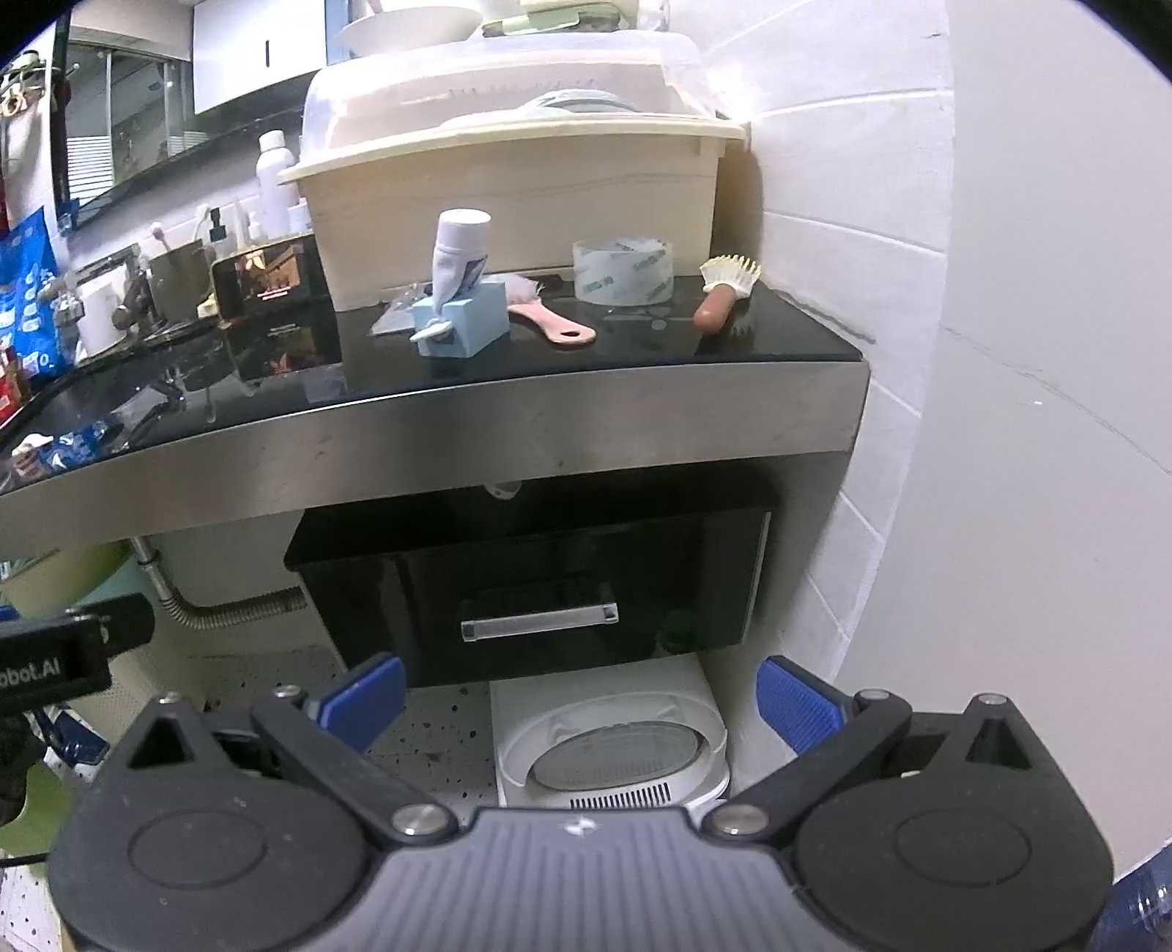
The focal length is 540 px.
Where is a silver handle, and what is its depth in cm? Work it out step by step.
Position in the image: (539, 623)
Edges: (461, 632), (618, 612)
Size in the image = √((618 - 461)² + (632 - 612)²) = 158 px
Physical size ≈ 14.6 cm
Depth = focal length × physical size / size in the image = 540 × 14.6 / 158 = 49.9 cm
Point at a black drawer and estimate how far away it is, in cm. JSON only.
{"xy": [535, 579], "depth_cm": 48.9}
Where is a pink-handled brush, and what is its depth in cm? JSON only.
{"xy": [554, 326], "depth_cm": 34.5}
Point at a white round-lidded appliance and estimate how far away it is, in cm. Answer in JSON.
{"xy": [609, 748], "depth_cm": 65.6}
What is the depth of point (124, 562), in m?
0.607
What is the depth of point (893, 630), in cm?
33.7
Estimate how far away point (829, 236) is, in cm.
32.4
